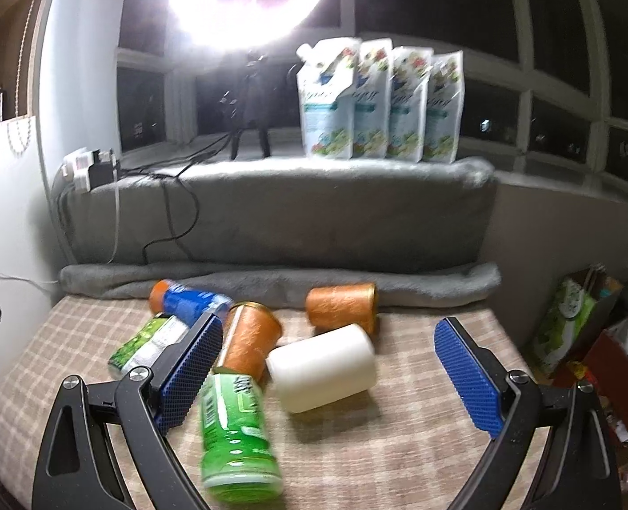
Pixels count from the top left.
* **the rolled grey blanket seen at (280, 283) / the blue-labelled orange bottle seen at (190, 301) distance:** 13 cm
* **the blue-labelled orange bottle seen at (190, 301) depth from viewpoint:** 32 cm
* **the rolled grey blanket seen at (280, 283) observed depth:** 40 cm
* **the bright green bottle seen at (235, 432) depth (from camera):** 18 cm
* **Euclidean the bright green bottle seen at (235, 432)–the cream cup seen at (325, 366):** 10 cm
